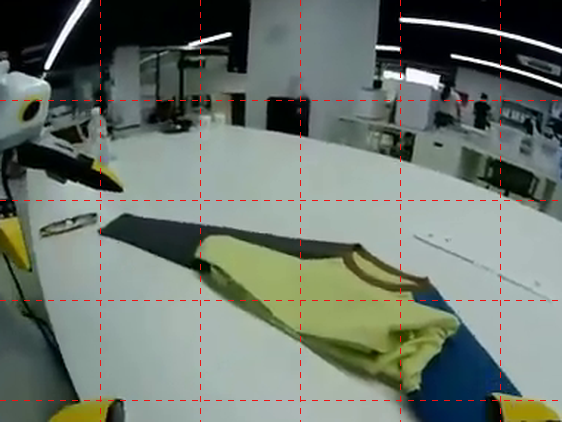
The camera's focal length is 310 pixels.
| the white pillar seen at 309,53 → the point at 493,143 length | 1.85 meters |
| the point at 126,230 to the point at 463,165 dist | 2.46 meters |
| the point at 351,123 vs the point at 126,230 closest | the point at 126,230 |
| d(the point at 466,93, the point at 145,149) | 6.45 meters |
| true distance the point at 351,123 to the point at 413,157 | 1.00 meters |
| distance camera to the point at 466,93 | 5.39 meters |
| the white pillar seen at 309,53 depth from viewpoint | 2.77 meters |
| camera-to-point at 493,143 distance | 1.91 meters |
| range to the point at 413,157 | 2.31 meters |
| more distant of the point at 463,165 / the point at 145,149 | the point at 463,165 |
